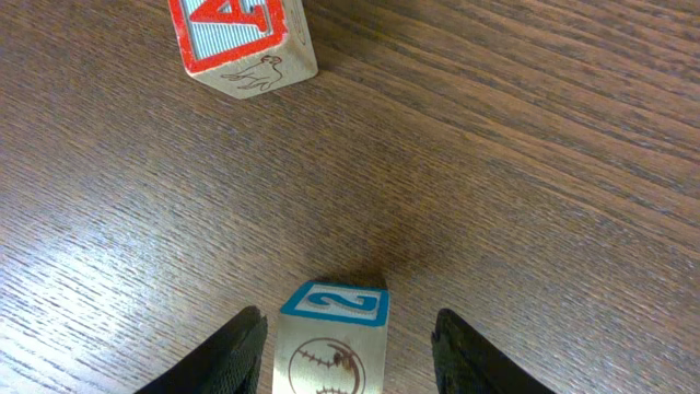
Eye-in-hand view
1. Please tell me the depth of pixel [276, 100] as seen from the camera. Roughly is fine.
5 in
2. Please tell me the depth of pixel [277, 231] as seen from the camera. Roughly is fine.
5 in
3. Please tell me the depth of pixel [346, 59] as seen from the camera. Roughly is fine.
5 in
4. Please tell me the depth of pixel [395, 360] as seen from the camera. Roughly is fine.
5 in
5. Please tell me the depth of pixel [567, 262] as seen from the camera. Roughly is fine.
4 in
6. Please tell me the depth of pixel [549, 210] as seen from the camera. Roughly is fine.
4 in
